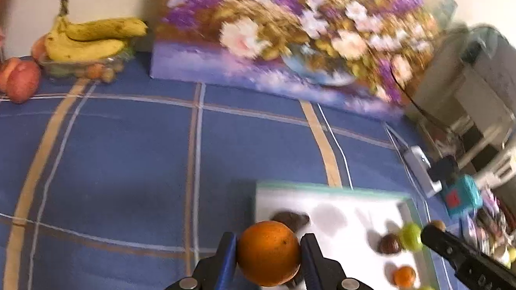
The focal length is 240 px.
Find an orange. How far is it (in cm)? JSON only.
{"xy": [269, 253], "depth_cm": 11.1}
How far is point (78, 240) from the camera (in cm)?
19.1
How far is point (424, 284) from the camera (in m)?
0.302
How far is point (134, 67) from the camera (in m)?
0.368
